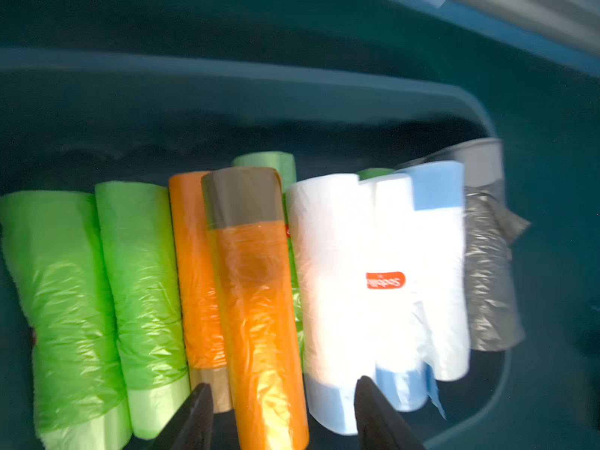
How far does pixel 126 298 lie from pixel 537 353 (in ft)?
1.584

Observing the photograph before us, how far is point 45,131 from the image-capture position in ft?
0.432

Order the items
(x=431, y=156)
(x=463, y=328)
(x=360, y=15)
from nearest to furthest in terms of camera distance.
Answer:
(x=463, y=328)
(x=431, y=156)
(x=360, y=15)

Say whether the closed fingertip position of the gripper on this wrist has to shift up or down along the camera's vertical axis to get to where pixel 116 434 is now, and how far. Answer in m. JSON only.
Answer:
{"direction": "down", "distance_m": 0.060}

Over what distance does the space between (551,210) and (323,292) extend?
39.5 cm

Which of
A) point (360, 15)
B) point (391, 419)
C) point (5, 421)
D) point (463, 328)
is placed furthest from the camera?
point (360, 15)

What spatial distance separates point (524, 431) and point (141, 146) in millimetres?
536

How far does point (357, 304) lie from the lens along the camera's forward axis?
0.490 ft

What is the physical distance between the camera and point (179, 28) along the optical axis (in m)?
0.187

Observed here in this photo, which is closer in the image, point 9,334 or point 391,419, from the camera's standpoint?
point 391,419

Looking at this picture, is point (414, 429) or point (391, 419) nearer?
point (391, 419)

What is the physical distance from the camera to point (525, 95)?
0.346m

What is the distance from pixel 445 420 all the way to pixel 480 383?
4.4cm

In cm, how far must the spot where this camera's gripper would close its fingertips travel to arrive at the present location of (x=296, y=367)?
4.3

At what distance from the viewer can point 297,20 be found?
22.7 cm

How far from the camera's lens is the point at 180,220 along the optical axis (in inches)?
5.96

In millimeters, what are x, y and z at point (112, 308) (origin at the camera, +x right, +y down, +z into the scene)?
(-116, 48, 143)

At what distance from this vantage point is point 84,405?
123mm

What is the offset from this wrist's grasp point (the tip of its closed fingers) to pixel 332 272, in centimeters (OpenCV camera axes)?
(2.5, -3.2, 5.0)

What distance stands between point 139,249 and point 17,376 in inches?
3.45

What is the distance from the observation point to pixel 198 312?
14.8cm

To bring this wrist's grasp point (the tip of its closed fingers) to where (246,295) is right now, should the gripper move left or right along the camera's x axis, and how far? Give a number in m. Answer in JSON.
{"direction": "left", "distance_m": 0.019}

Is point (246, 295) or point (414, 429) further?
point (414, 429)

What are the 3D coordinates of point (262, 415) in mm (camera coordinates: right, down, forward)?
(-19, 88, 117)

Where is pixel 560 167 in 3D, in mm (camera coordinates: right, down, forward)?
(345, -71, 374)

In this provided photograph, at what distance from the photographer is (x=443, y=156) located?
7.81 inches

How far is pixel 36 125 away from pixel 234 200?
0.375ft
